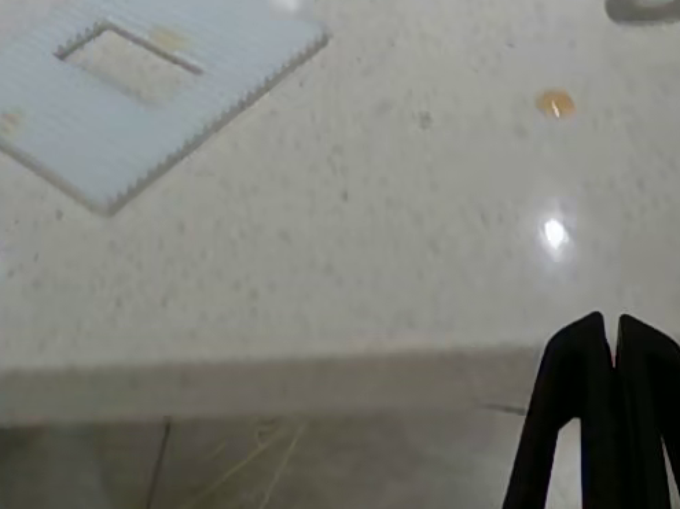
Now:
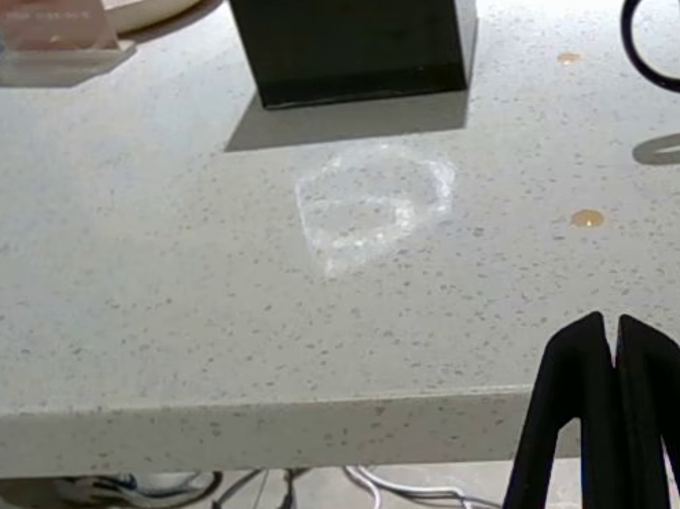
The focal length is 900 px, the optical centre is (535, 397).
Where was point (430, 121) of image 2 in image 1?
out of view
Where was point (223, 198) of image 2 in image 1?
[113, 63]
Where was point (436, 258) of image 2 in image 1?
[376, 156]
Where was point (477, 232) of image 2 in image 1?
[424, 119]
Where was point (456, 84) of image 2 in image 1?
out of view
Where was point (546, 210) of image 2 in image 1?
[505, 88]
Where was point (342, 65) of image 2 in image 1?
out of view
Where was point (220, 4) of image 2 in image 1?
out of view
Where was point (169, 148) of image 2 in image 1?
out of view
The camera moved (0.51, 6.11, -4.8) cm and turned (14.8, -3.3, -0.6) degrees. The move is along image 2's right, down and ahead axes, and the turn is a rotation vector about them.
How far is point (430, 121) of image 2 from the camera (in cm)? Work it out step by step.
Match in image 1: out of view, so can't triangulate
Depth by eye ≈ 51.2 cm
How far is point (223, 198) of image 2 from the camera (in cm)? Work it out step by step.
Match in image 1: (113, 63)
Lens distortion: small
Corrected for the turn = (113, 63) rotated by (-14.8, 3.3, 0.6) degrees = (199, 310)
Shift in y = 310 − 198 = 112 px
Pixels from centre = 310 − 397 = -87 px
Depth = (focal length × move down − pixels from centre × move ahead) / shift = (900 × 6.11 − (-87) × (-4.8)) / 112 = (5499 − 417.6) / 112 = 5081.4 / 112 = 45.4 cm
